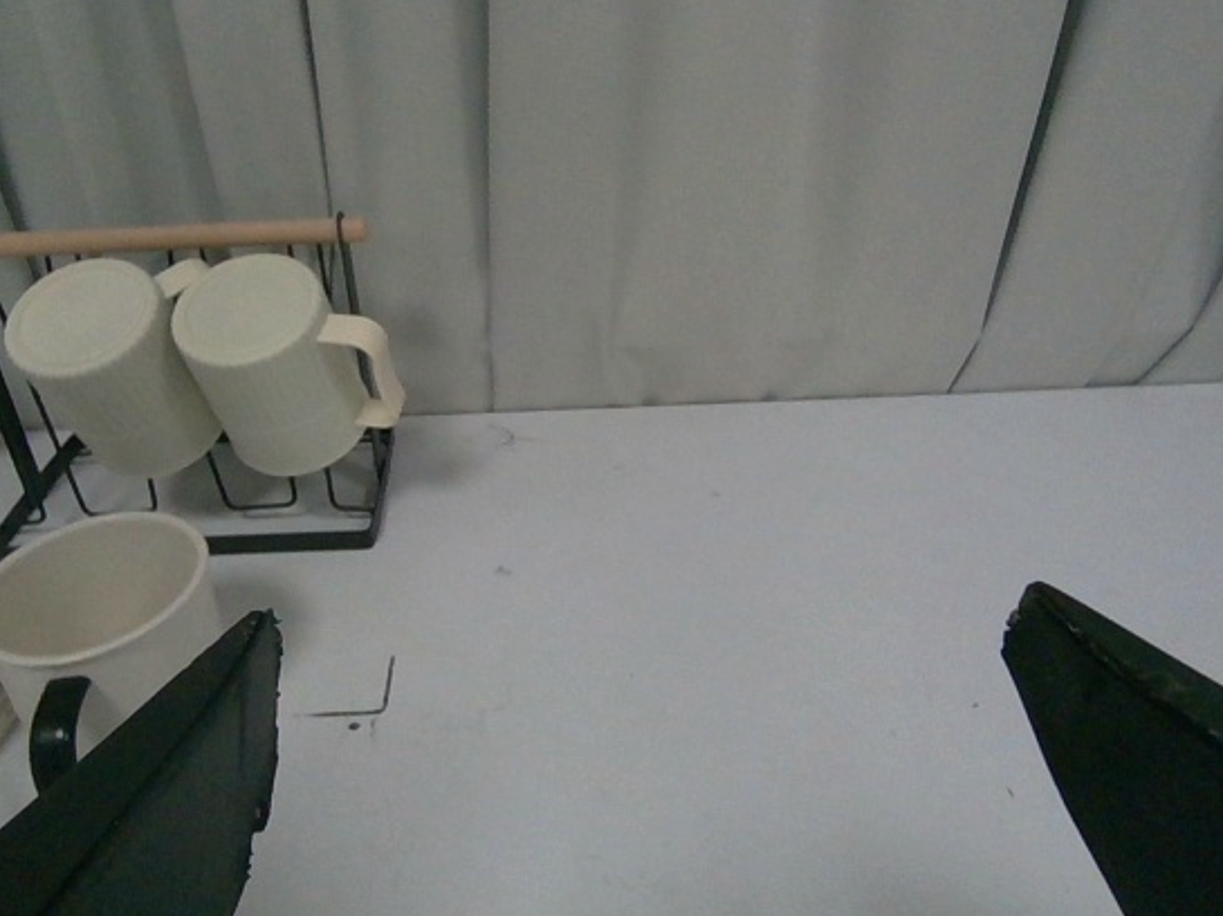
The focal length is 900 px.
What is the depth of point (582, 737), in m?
0.401
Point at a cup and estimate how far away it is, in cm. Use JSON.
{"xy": [268, 349], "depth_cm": 42.3}
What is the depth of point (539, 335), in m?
0.607
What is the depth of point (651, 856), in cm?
35.1
